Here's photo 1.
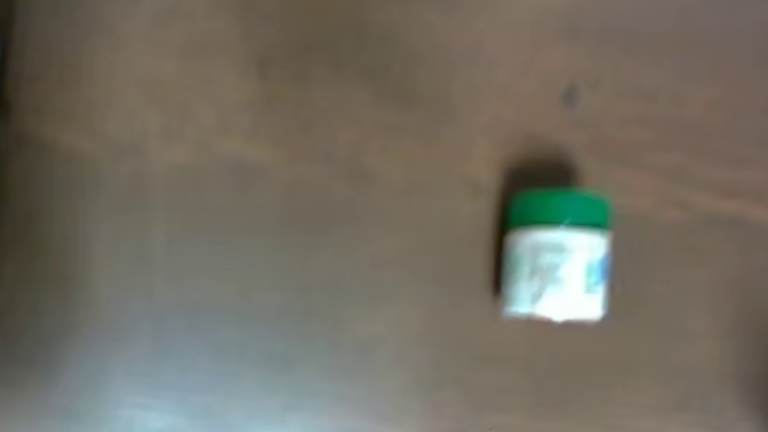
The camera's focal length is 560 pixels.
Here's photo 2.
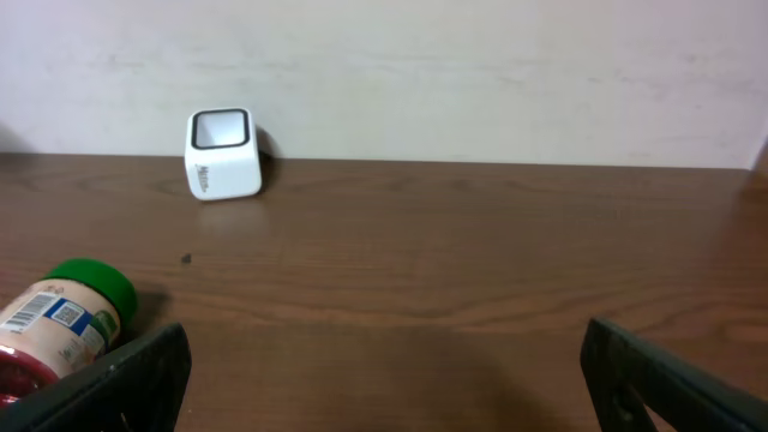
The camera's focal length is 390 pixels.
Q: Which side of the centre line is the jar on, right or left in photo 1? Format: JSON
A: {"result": "right"}
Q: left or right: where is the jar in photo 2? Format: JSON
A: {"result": "left"}
